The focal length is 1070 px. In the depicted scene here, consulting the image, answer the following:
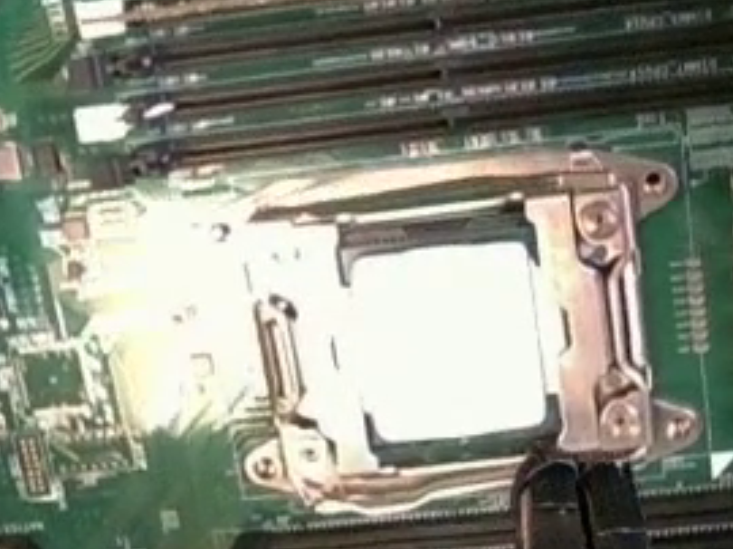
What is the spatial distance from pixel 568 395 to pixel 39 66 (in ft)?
0.43

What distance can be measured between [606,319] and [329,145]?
6.9cm

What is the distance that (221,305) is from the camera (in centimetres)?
24.3

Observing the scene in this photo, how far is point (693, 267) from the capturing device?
8.80 inches

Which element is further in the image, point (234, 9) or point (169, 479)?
point (169, 479)

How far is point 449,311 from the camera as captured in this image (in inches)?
8.95

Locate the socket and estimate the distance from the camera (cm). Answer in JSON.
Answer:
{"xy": [443, 335], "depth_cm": 22.9}

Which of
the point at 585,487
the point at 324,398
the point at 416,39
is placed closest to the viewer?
the point at 585,487

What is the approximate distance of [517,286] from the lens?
0.22 m

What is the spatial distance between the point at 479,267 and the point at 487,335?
1.5 centimetres

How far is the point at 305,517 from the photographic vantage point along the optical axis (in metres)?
0.26

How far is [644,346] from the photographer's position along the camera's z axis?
0.752 ft

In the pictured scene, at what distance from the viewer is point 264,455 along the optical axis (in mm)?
252

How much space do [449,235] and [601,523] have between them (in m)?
0.10

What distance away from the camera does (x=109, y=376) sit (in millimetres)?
253

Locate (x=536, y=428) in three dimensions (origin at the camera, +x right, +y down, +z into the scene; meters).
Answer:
(0.037, 0.033, 0.233)

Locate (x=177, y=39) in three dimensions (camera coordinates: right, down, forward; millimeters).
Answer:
(-39, -49, 225)
